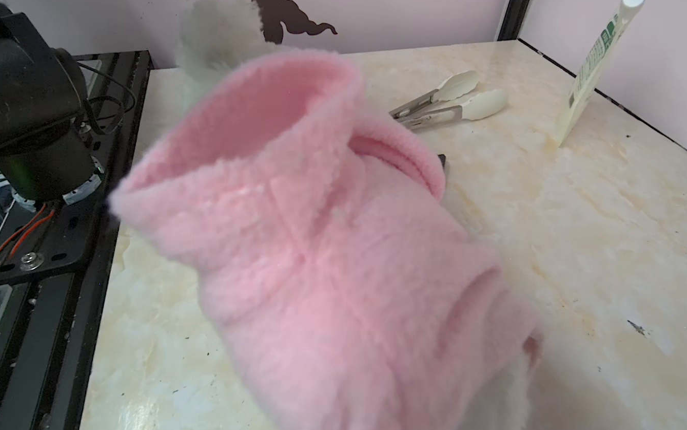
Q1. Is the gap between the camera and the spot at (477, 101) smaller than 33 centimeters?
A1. No.

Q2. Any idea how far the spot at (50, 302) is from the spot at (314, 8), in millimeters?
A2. The distance is about 543 millimeters.

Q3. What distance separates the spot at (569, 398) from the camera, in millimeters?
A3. Its depth is about 250 millimeters.

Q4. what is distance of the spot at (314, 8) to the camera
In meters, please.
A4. Somewhere near 0.599 meters.

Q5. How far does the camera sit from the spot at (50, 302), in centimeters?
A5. Maybe 29.0 centimeters.

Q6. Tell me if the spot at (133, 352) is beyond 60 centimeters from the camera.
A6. No.

